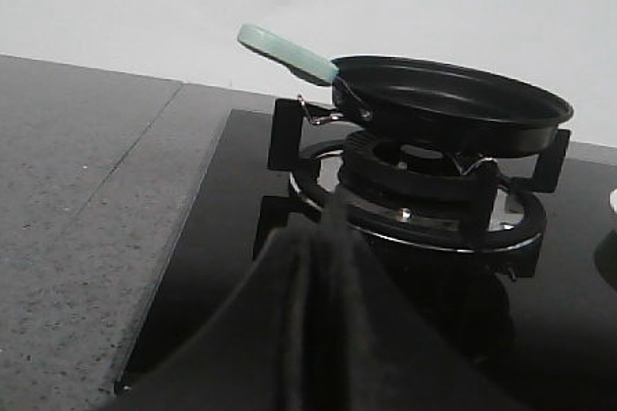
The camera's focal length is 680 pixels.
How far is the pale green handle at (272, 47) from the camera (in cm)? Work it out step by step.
Real span ≈ 6.2 cm
Edge pixels: (239, 31), (334, 78)
Apparent span = sqrt((334 - 239)^2 + (78 - 31)^2) = 106 px
Distance from the camera = focal length * real span / apparent span = 680 * 6.2 / 106 = 39.8 cm
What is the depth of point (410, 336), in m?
0.083
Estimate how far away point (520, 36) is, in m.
0.734
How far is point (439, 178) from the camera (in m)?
0.427
